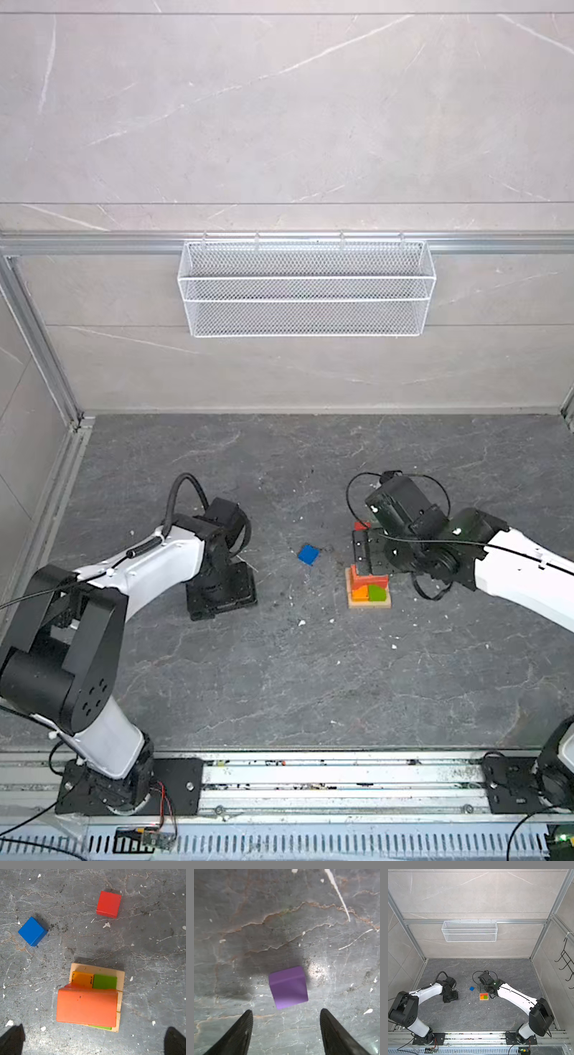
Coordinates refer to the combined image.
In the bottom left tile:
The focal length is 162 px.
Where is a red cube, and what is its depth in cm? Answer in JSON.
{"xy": [108, 904], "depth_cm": 22.8}
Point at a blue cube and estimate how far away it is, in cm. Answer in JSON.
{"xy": [33, 931], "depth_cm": 23.5}
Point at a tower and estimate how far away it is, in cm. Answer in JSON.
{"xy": [119, 972], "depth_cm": 21.8}
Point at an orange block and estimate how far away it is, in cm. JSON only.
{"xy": [83, 979], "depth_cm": 20.7}
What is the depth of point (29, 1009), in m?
0.238
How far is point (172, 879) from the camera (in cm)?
23.8
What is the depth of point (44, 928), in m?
0.250
